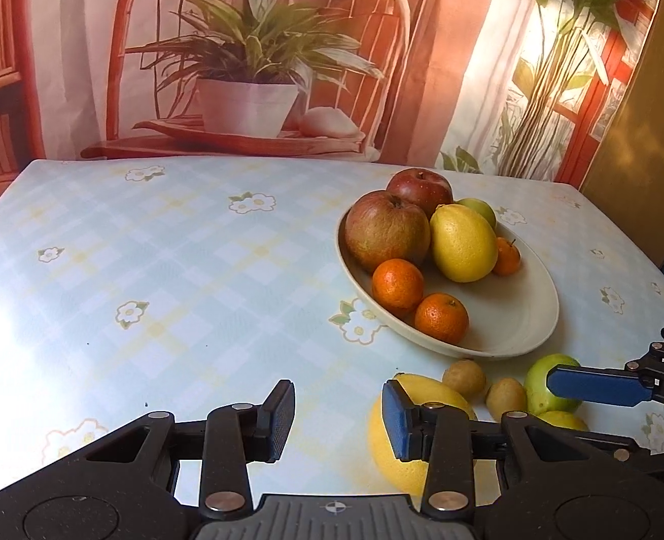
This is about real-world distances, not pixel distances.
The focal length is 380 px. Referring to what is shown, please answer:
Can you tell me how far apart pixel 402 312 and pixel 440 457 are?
175 mm

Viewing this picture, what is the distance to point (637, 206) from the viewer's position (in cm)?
64.9

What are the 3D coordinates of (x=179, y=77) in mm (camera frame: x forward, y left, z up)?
(437, 204, 263)

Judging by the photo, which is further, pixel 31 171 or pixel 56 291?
pixel 31 171

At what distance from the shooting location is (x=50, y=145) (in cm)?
42.9

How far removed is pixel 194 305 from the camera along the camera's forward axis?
248mm

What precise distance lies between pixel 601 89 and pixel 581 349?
599 mm

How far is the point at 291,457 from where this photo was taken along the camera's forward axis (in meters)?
0.181

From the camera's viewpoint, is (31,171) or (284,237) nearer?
(284,237)

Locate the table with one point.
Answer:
(151, 271)

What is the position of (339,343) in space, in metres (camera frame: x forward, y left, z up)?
(0.244, -0.005, -0.048)

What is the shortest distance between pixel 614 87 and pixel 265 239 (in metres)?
0.750

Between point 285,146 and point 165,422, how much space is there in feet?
1.629

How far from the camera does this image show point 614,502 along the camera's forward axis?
44 mm

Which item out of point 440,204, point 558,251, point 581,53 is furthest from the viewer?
point 581,53

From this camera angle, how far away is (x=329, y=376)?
22.4cm

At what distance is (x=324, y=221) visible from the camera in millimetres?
347

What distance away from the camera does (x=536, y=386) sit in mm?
204
